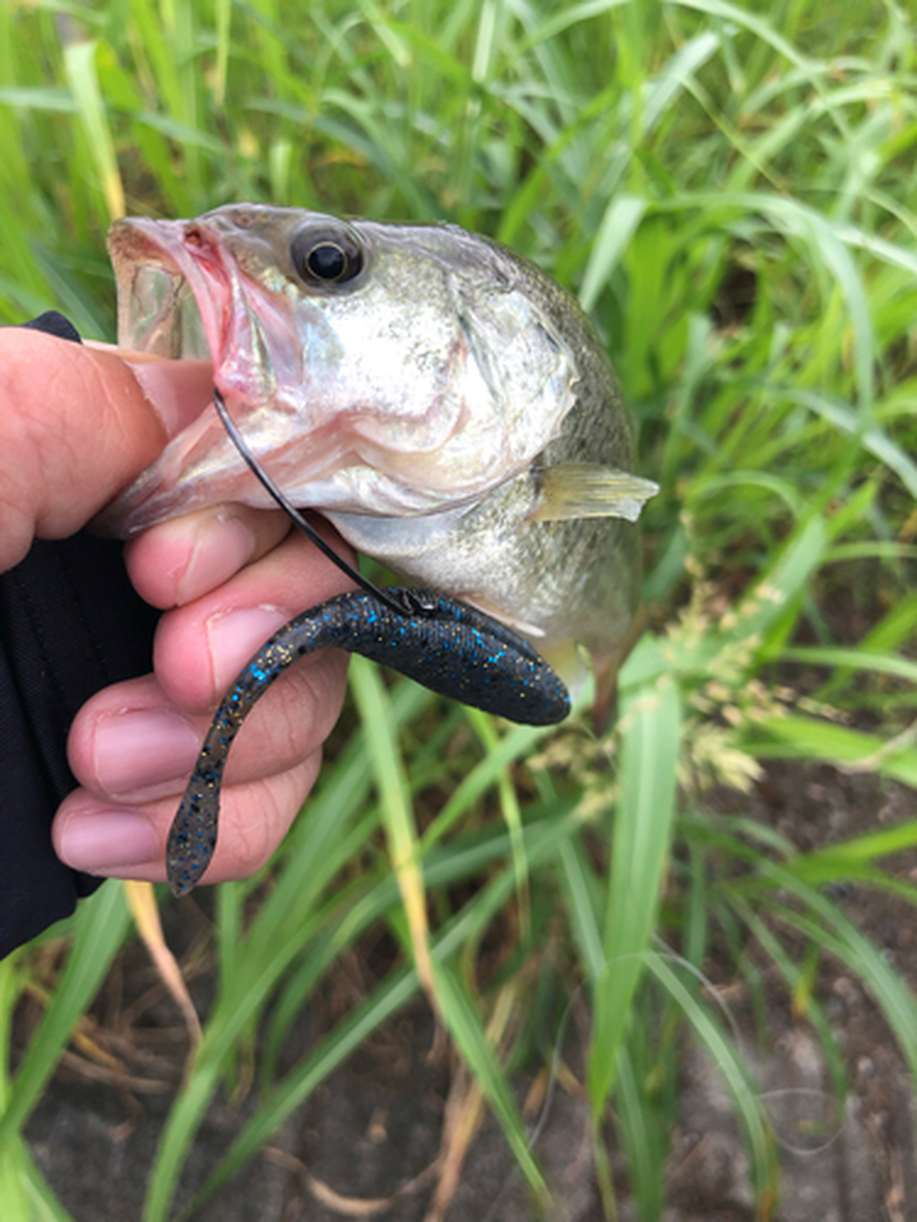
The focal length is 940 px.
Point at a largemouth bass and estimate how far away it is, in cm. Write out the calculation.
Pixel: (394, 450)
Opposite edges: (218, 211), (600, 700)
Size in pixels = √((600 - 218)² + (700 - 211)²) = 621 px
Real size ≈ 10.6 cm
Distance from the camera = focal length × real size / size in pixels = 940 × 10.6 / 621 = 16.0 cm
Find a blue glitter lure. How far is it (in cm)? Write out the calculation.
Pixel: (377, 636)
Opposite edges: (172, 822), (490, 617)
Size in pixels = √((490 - 172)² + (822 - 617)²) = 378 px
Real size ≈ 6.5 cm
Distance from the camera = focal length × real size / size in pixels = 940 × 6.5 / 378 = 16.2 cm
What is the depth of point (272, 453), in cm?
14.3
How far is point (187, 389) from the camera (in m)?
0.161
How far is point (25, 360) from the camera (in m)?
0.143
